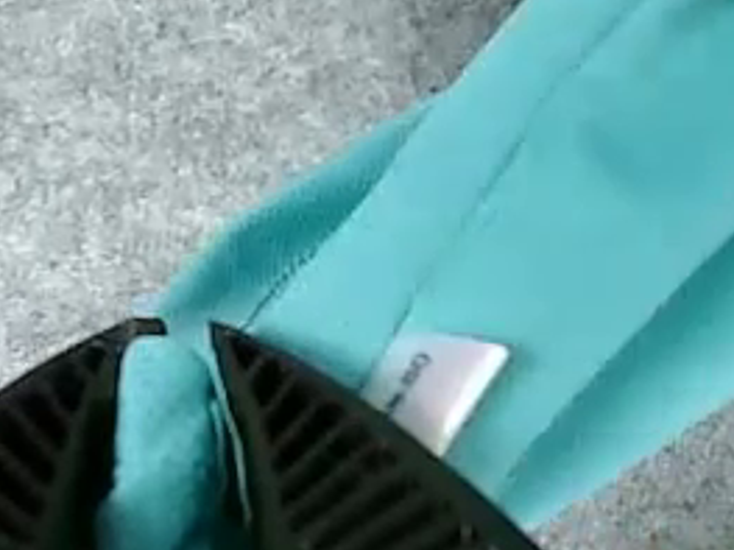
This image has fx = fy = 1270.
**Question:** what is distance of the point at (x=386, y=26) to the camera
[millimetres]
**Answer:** approx. 236 millimetres

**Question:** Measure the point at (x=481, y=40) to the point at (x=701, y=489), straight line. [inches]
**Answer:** approx. 4.0 inches

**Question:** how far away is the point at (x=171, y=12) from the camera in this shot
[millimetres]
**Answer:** approx. 234 millimetres

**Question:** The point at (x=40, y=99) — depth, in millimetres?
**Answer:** approx. 238 millimetres

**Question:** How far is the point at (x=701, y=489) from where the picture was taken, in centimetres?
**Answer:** approx. 26.9 centimetres

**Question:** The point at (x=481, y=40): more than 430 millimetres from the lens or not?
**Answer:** nope

